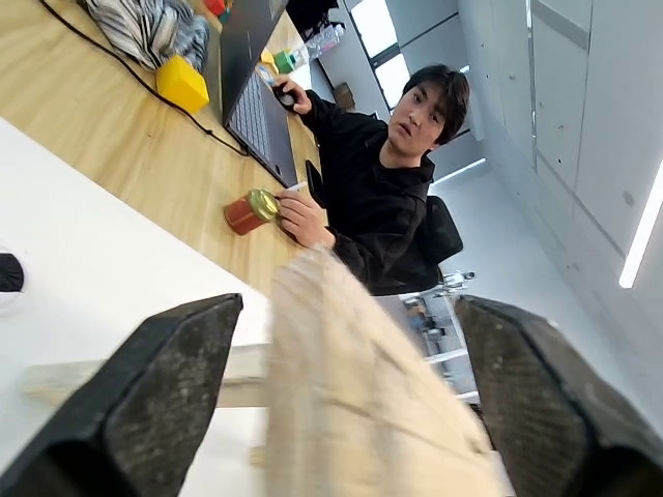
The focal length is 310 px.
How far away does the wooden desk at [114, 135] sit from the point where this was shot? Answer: About 34.7 cm
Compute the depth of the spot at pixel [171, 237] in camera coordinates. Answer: About 34.6 cm
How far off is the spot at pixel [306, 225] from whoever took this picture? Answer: About 61.5 cm
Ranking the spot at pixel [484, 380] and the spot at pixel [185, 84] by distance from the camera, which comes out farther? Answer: The spot at pixel [185, 84]
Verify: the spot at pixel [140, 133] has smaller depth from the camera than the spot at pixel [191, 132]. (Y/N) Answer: Y
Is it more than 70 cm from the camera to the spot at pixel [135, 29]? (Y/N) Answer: N
